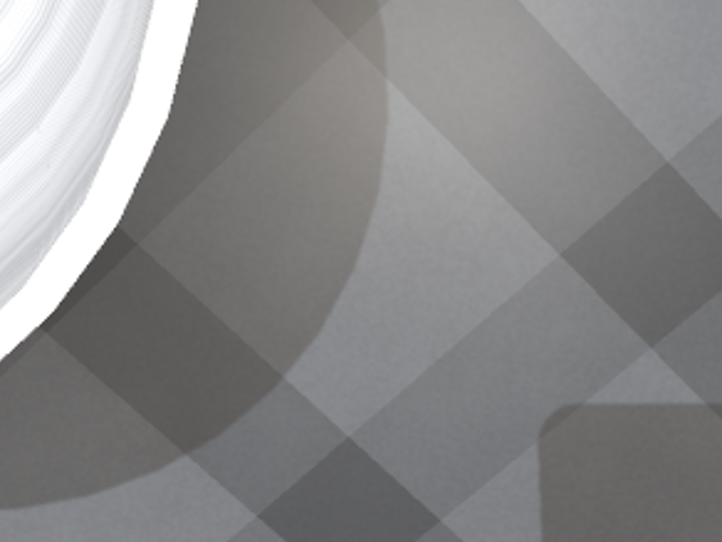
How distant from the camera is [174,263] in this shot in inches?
5.25

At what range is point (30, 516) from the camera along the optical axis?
0.15 meters

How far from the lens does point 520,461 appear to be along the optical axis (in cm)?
14.0

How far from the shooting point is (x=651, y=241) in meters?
0.13

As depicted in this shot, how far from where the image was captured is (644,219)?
0.13 m

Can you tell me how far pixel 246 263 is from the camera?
0.13 metres
